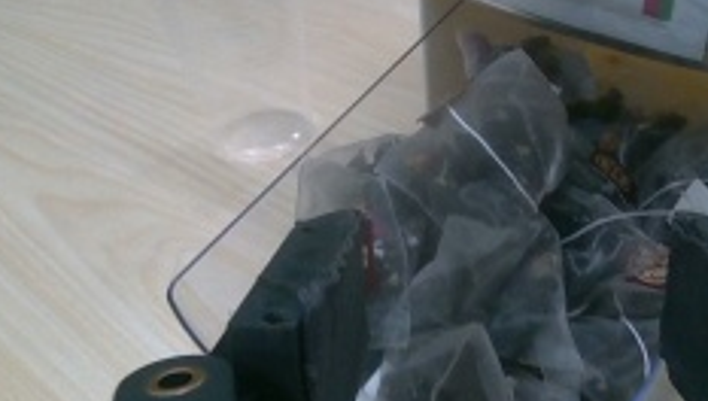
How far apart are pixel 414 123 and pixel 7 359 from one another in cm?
17.0

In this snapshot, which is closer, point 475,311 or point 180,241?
point 475,311

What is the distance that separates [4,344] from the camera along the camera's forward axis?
26.3cm

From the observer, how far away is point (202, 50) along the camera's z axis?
0.29 m

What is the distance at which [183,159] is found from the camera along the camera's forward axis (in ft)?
1.11

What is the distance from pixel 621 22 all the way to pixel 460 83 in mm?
77

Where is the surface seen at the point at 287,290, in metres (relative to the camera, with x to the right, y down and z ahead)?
(-0.008, 0.011, 0.080)

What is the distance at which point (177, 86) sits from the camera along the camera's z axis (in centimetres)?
39.6

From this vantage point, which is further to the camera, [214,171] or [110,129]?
[110,129]

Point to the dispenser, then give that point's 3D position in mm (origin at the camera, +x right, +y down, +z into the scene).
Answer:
[618, 1], at (69, -52, 163)

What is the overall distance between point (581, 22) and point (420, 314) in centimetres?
9.1

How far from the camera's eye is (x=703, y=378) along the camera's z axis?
81 millimetres

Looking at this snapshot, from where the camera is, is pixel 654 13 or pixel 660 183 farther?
pixel 660 183

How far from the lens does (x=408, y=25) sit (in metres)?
0.43

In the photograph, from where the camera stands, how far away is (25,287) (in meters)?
0.28

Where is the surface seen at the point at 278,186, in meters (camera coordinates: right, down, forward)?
(-0.022, -0.004, 0.202)

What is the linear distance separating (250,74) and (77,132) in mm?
121

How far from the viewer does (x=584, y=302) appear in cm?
18.0
